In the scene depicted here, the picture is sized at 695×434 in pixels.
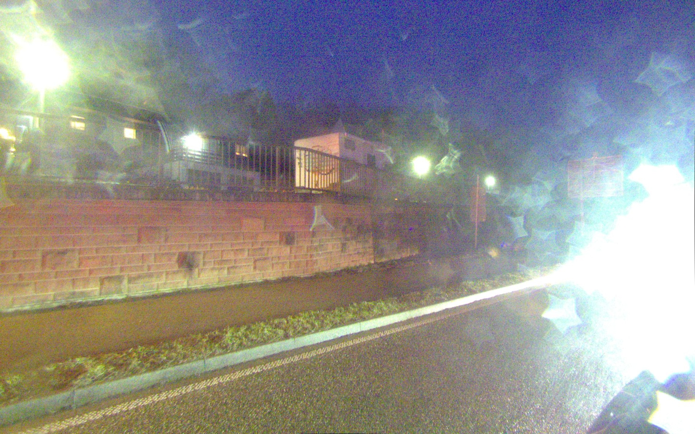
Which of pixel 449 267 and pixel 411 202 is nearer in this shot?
pixel 449 267

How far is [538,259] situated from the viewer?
11406 mm

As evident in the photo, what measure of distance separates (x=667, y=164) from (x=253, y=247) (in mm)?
66644

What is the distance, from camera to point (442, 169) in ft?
211

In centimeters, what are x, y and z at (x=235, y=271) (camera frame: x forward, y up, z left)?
(683, -108, 204)

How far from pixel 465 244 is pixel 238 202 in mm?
16156

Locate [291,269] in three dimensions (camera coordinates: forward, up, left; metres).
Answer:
(7.64, -1.16, 1.10)

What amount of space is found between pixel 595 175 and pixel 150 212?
27086 mm

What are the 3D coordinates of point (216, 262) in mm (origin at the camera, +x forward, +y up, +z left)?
(6639, -881, 2329)

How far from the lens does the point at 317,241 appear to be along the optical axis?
8108mm

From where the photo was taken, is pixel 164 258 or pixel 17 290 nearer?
pixel 17 290

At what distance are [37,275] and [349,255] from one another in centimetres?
619

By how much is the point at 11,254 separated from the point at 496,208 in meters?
30.7

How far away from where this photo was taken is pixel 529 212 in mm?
49583

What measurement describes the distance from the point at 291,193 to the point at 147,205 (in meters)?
2.75

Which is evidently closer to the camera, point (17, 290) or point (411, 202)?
point (17, 290)

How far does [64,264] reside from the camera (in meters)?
5.21

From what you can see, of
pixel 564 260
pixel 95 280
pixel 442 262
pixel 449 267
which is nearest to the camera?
pixel 95 280

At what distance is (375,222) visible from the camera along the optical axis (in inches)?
426

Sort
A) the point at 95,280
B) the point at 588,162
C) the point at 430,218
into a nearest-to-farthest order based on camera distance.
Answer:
the point at 95,280, the point at 430,218, the point at 588,162

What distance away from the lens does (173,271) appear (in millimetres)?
6213

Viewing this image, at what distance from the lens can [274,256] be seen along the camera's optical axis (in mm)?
7394

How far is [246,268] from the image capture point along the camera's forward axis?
23.0 feet
